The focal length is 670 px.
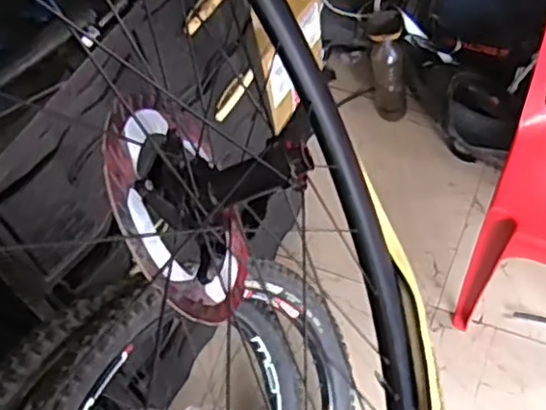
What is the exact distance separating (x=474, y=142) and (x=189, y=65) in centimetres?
88.5

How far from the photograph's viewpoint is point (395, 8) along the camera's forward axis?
167.6 cm

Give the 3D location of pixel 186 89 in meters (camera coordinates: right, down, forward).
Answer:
(-0.148, -0.201, 1.189)

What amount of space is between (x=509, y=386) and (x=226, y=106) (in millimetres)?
874

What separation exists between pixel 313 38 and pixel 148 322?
2.966 feet

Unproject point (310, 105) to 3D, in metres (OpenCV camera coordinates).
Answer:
(0.039, -0.100, 0.671)

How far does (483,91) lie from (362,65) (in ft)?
1.28

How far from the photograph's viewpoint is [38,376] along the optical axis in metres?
0.95

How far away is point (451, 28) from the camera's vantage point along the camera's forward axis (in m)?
1.75

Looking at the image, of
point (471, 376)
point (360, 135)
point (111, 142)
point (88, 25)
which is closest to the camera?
point (111, 142)

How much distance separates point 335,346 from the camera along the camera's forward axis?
52.14 inches

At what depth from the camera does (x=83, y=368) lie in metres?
0.94

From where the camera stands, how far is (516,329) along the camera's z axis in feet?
5.05

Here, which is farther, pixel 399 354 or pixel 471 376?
pixel 471 376

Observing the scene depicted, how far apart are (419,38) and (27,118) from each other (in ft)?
3.63

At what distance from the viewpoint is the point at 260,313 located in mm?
1282

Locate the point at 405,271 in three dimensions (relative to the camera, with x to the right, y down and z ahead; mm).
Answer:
(139, 70, 690)

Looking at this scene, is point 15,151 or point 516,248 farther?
point 516,248

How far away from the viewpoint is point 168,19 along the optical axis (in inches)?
42.71

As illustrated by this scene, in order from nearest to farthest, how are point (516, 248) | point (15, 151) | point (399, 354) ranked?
point (399, 354) → point (15, 151) → point (516, 248)

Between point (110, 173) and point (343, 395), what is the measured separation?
3.459 ft

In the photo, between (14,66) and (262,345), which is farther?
(262,345)

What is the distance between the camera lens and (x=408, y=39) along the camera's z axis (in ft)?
5.51
